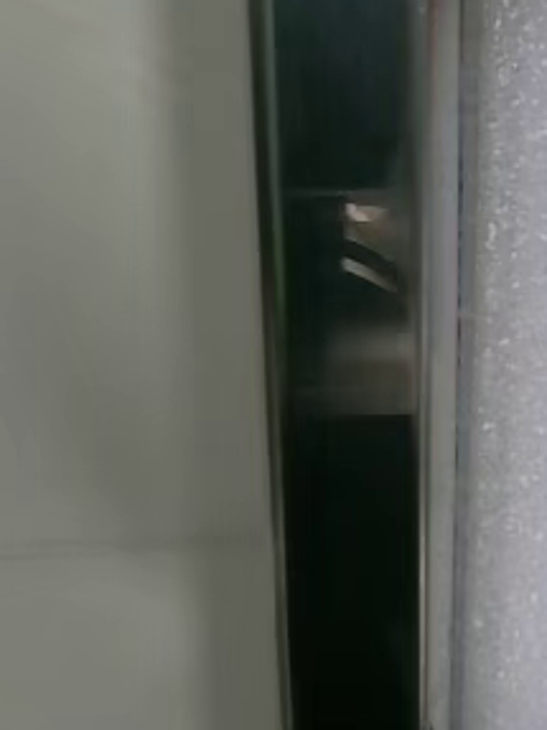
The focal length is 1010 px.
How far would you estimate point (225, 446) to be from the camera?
0.396ft

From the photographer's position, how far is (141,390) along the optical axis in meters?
0.12

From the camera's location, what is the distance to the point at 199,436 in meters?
0.12

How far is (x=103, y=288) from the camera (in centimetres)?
11.4

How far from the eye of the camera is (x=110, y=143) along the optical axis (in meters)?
0.11

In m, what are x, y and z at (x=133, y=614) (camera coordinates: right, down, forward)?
(-0.017, 0.031, 0.130)

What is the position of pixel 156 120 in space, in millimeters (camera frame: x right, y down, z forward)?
(-12, -26, 107)

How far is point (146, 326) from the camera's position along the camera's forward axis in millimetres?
116

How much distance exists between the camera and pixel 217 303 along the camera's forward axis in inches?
4.50

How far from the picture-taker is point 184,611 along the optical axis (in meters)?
0.13

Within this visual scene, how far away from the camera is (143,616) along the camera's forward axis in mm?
130
